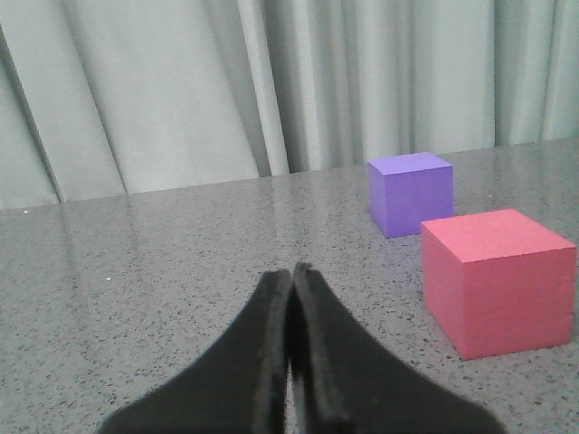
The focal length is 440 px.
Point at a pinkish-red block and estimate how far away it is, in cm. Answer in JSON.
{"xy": [499, 271], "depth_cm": 22.6}
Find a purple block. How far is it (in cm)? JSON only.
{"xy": [411, 185], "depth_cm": 38.4}
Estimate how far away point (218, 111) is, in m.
0.629
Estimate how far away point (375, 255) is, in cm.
36.9
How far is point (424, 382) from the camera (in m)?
0.064
